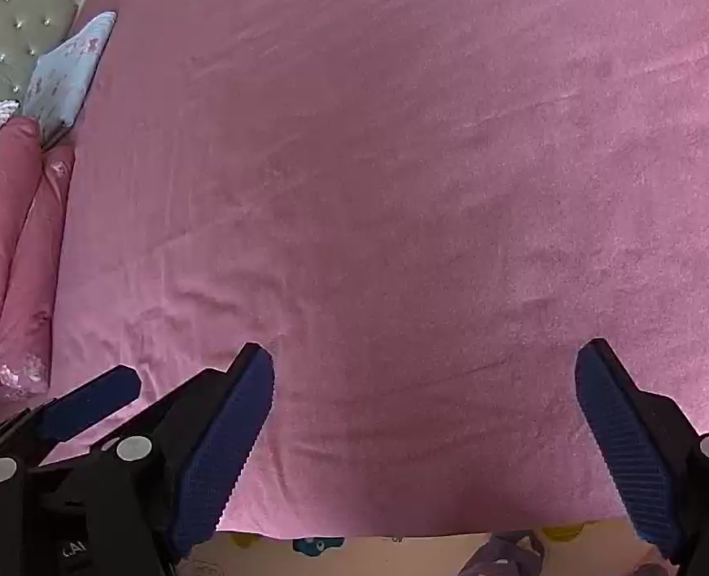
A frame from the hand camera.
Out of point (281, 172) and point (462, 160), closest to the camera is point (462, 160).
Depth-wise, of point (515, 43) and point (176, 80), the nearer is point (515, 43).
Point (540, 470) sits 364 mm from the camera.
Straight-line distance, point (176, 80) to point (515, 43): 711 mm.
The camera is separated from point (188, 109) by 840 mm.
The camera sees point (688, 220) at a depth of 331 mm.
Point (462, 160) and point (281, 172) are 260 mm apart.
